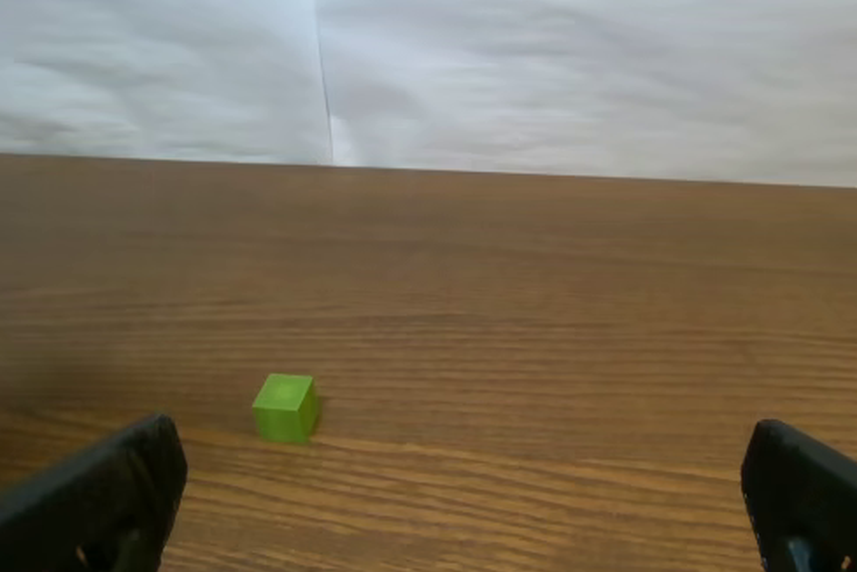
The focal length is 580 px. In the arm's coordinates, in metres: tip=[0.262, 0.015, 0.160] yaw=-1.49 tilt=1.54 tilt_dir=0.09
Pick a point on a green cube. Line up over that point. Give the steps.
Green cube: pixel (284, 406)
Where the gripper would land: below the picture
Offset right in the picture ≈ -0.098 m
Offset up in the picture ≈ 0.154 m
Picture right, in the arm's axes = (cos(yaw), sin(yaw)) = (cos(-1.49), sin(-1.49)) = (0.081, -0.997)
Picture up, in the arm's axes = (-sin(yaw), cos(yaw)) = (0.997, 0.081)
Move = offset right × picture right + offset up × picture up = -0.098 × (0.081, -0.997) + 0.154 × (0.997, 0.081) = (0.146, 0.110) m
Goal = tip + move = (0.262, 0.015) + (0.146, 0.110) = (0.408, 0.125) m
Length of the move = √(0.146² + 0.110²) = 0.183 m
Lined up to begin with (within 0.02 m)? 0.183 ≥ 0.02, so no
